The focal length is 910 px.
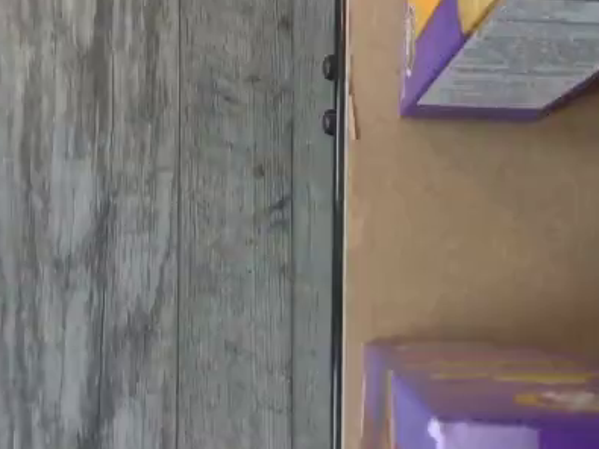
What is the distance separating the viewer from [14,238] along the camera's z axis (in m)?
0.378

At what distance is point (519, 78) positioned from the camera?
261 mm

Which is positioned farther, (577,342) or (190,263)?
(190,263)

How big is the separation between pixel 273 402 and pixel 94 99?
0.478ft

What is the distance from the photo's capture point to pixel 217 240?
0.382 m

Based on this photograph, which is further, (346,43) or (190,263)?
(190,263)

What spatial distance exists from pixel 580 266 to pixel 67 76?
21.8 cm

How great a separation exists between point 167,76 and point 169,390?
130 mm

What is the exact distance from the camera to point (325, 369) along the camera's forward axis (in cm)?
38.0

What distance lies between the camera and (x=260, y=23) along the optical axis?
1.280ft

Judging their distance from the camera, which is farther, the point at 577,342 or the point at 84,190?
the point at 84,190

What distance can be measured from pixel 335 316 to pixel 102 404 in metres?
0.104

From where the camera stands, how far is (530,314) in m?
0.314

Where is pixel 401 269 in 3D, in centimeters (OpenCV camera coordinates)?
(3.5, 1.6, 31.6)

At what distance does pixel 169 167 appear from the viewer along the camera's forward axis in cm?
38.4

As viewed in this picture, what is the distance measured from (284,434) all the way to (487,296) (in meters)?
0.114

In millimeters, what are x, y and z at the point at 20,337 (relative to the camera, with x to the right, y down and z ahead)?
(-113, 46, 375)

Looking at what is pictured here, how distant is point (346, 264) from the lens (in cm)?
31.7

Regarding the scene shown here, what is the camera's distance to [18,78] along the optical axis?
38.3 cm

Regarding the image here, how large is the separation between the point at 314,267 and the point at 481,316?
0.091 metres

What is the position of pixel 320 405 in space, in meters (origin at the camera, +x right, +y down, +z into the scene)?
(0.009, 0.076, 0.379)
